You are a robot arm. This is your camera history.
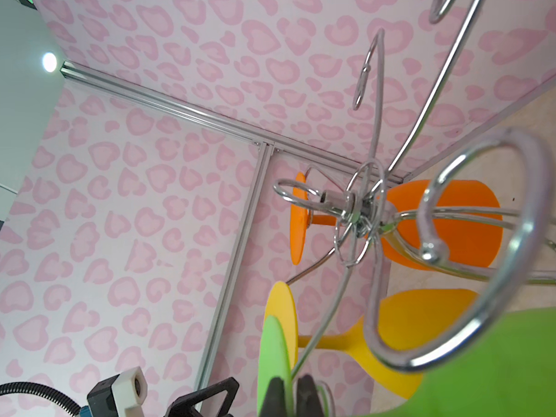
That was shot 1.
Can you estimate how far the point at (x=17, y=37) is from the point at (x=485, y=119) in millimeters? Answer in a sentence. The distance separating the point at (x=485, y=119) and the point at (x=17, y=37) is roughly 2534 mm.
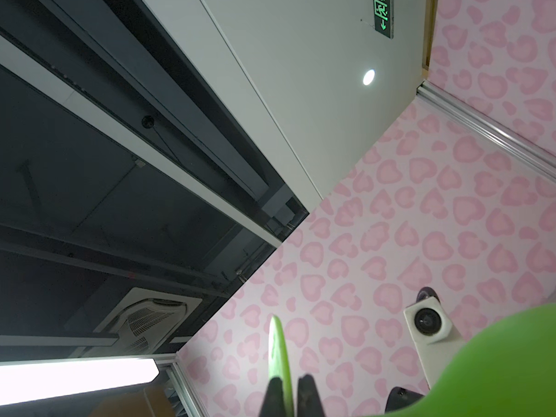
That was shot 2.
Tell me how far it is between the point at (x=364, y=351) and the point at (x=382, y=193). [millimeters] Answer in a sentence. Measured in 3D, the distance from the point at (x=364, y=351) to the point at (x=382, y=193) is 393 mm.
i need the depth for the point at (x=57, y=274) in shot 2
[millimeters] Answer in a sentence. The point at (x=57, y=274) in shot 2 lies at roughly 2451 mm from the camera.
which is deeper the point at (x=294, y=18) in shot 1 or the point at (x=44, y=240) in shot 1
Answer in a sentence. Of the point at (x=294, y=18) in shot 1 and the point at (x=44, y=240) in shot 1, the one sitting further away is the point at (x=44, y=240) in shot 1.
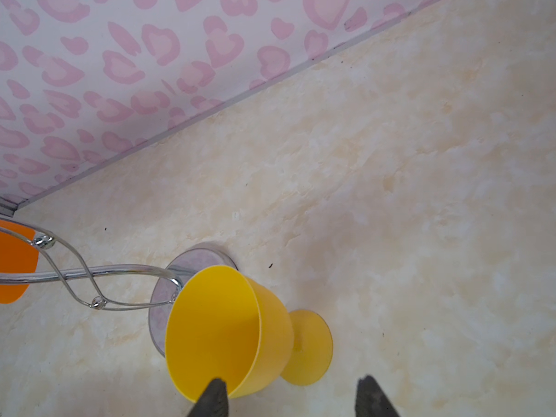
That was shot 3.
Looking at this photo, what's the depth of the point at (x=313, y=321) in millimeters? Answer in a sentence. Along the camera's viewing axis, the point at (x=313, y=321) is 349 mm out.
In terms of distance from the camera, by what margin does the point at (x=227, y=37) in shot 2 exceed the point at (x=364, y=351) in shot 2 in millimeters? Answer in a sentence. Along the optical axis, the point at (x=227, y=37) in shot 2 lies beyond the point at (x=364, y=351) in shot 2 by 930 mm.
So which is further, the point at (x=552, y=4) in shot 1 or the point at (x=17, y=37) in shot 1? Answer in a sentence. Measured from the camera, the farther of the point at (x=552, y=4) in shot 1 and the point at (x=17, y=37) in shot 1 is the point at (x=17, y=37) in shot 1.
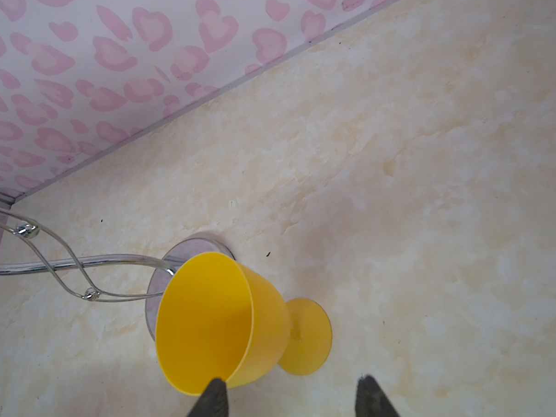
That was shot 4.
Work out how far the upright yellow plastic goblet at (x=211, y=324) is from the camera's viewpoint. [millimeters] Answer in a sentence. The distance between the camera and the upright yellow plastic goblet at (x=211, y=324) comes out to 254 mm.
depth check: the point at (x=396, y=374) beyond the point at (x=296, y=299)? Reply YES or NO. NO
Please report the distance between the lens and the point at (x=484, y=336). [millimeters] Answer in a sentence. Along the camera's viewing axis, the point at (x=484, y=336) is 262 mm out.
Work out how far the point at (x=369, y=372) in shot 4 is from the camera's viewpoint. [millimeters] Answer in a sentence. Measured from the camera, the point at (x=369, y=372) in shot 4 is 293 mm away.
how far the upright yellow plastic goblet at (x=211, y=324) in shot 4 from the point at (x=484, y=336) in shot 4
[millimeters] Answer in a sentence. The point at (x=484, y=336) in shot 4 lies at a distance from the upright yellow plastic goblet at (x=211, y=324) in shot 4 of about 237 mm.
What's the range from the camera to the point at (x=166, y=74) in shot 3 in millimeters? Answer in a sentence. The range from the camera to the point at (x=166, y=74) in shot 3 is 557 mm.
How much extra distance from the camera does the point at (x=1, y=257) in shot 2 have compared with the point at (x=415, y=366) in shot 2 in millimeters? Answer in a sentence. The distance from the camera to the point at (x=1, y=257) in shot 2 exceeds that to the point at (x=415, y=366) in shot 2 by 1446 mm.
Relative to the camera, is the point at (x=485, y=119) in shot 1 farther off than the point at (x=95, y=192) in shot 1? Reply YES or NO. NO
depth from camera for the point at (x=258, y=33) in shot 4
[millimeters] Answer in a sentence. The point at (x=258, y=33) in shot 4 has a depth from the camera of 515 mm.
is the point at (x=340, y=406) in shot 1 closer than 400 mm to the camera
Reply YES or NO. NO
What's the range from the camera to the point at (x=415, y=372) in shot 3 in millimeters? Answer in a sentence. The distance between the lens and the point at (x=415, y=372) in shot 3 is 287 mm.
